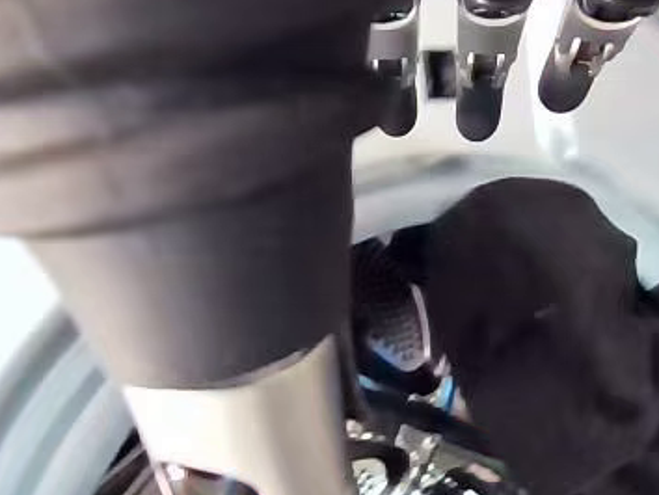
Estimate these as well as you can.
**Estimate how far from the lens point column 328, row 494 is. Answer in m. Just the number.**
0.074

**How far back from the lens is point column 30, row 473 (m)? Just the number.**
0.172

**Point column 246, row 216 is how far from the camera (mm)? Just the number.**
57

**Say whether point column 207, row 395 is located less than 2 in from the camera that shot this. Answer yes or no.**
no

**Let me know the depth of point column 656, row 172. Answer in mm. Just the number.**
250

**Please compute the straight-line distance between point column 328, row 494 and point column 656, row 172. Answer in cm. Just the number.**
24.3

